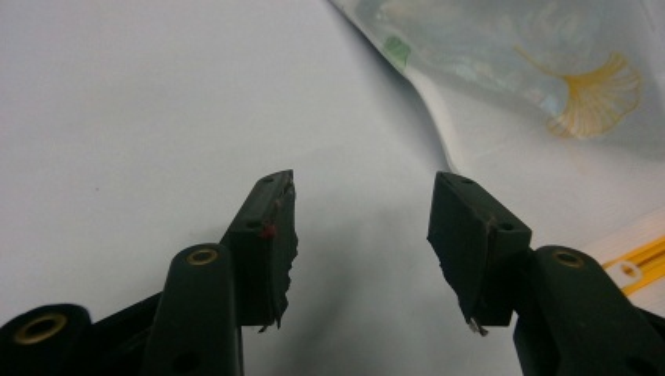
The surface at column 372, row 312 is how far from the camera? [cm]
About 12.8 centimeters from the camera.

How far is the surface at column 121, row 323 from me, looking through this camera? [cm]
It's roughly 6.4 centimeters from the lens.

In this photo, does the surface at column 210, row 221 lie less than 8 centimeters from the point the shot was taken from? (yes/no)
no

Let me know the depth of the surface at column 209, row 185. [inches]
Roughly 6.0 inches.

